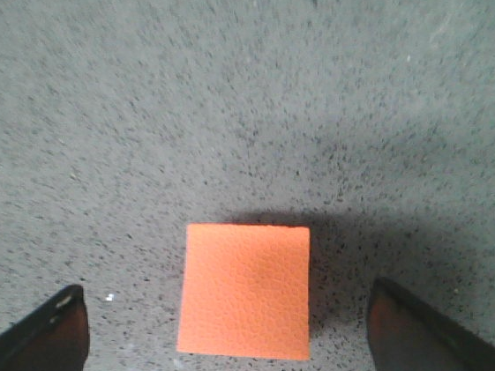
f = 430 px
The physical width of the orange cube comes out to 2.2 inches.
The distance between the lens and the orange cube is 8.0 inches.
